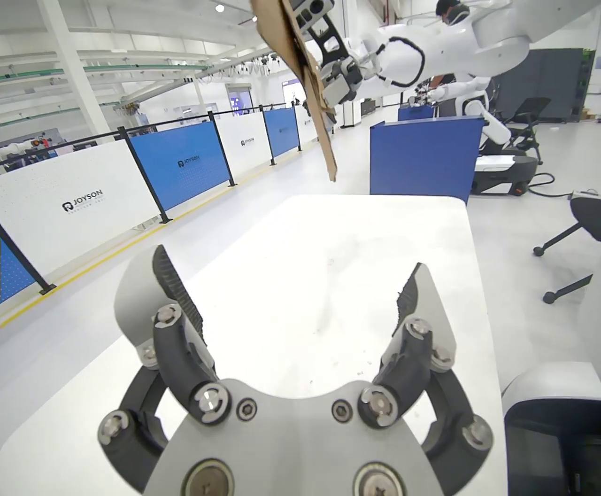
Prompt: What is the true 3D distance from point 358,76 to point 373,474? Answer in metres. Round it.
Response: approximately 0.4 m

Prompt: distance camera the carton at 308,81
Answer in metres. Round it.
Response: approximately 0.2 m

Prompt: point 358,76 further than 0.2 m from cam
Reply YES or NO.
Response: YES

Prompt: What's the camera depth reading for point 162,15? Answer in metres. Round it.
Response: approximately 4.0 m

